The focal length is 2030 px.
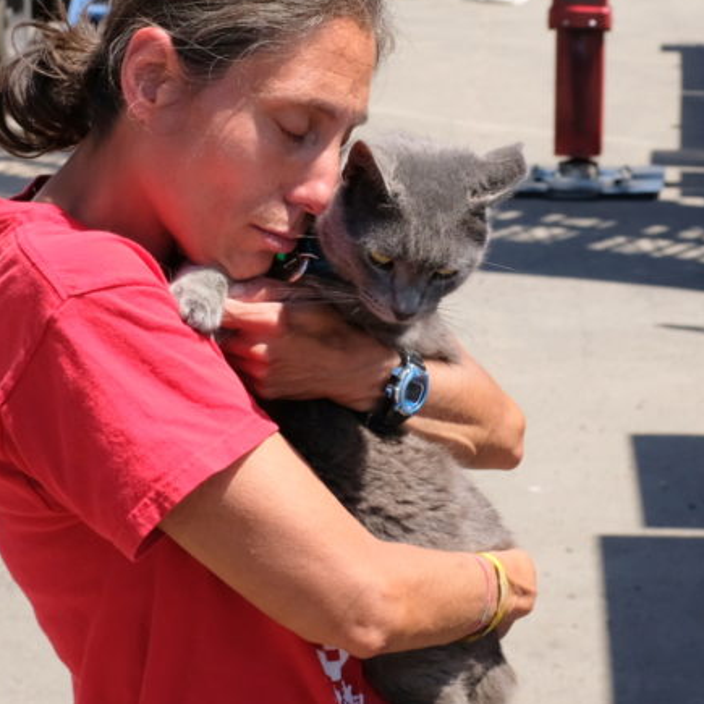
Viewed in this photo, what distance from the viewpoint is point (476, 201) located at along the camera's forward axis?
8.50 ft

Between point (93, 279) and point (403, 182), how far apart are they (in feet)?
2.84

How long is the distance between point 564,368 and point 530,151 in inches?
148

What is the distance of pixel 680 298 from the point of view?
7723mm

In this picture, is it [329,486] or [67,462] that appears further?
[329,486]

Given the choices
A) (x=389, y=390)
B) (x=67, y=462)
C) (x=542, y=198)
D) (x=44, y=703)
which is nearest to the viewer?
(x=67, y=462)

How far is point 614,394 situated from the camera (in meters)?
6.46

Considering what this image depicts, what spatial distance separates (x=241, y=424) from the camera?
5.57ft

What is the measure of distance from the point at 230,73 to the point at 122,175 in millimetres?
160

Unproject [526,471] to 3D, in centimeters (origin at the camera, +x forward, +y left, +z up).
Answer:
(575, -49, -34)

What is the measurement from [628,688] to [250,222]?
9.13ft

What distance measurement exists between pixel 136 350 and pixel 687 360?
5.33m

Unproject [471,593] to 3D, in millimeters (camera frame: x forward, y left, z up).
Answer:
(1939, -114, -229)

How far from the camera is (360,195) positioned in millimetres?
2474

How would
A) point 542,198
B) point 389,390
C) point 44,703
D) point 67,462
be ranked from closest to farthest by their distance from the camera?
point 67,462 → point 389,390 → point 44,703 → point 542,198

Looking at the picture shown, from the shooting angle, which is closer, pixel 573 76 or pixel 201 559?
pixel 201 559

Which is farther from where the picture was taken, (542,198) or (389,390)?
(542,198)

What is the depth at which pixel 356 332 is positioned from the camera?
218 cm

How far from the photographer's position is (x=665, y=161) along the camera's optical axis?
34.5 ft

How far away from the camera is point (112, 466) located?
1659mm

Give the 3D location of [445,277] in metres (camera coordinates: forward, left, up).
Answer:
(2.50, -0.12, 0.09)

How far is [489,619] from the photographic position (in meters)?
1.98

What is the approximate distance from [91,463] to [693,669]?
9.83ft
